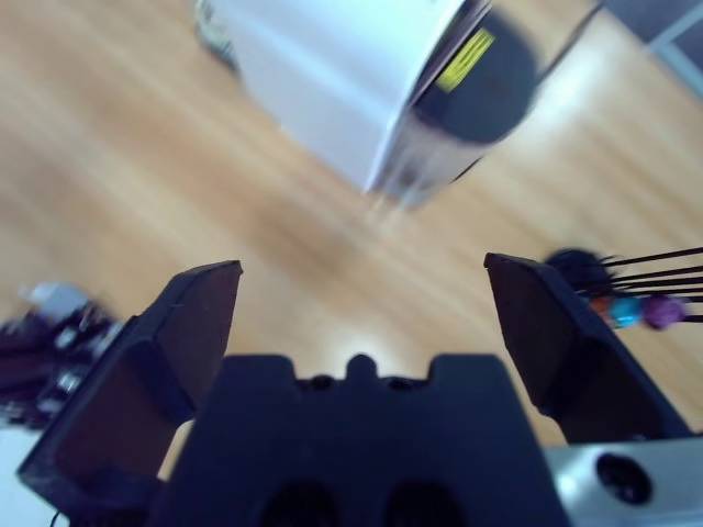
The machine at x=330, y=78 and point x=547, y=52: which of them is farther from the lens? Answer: point x=547, y=52
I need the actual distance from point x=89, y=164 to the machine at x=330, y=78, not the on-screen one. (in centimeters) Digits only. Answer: 29.6
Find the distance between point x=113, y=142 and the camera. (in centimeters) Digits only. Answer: 35.4
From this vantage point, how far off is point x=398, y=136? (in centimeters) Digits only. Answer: 25.3
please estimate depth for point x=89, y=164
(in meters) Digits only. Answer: 0.350
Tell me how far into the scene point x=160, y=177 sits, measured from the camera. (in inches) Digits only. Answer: 14.1
